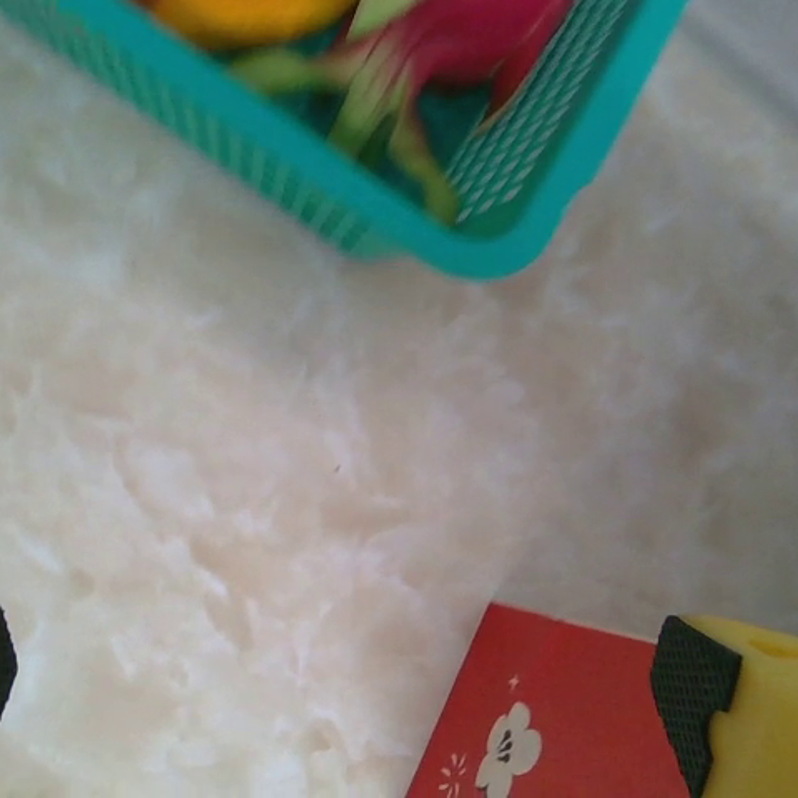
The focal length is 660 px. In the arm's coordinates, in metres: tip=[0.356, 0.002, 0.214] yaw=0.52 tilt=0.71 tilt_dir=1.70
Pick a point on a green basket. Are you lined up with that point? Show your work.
Green basket: pixel (539, 218)
Going straight down, the gripper lands at: (188, 567)
Error right in the image: about 0.100 m
Error up in the image: about 0.121 m
Image right, in the arm's axes = (cos(yaw), sin(yaw)) = (cos(0.52), sin(0.52)) = (0.868, 0.497)
Image up, in the arm's axes = (-sin(yaw), cos(yaw)) = (-0.497, 0.868)
Move = error right * image right + error up * image up = 0.100 * (0.868, 0.497) + 0.121 * (-0.497, 0.868) = (0.027, 0.155) m
Target = tip + move = (0.356, 0.002) + (0.027, 0.155) = (0.383, 0.157) m
Distance to move = sqrt(0.027^2 + 0.155^2) = 0.157 m
Lined up (within 0.02 m)? 0.157 >= 0.02, so no
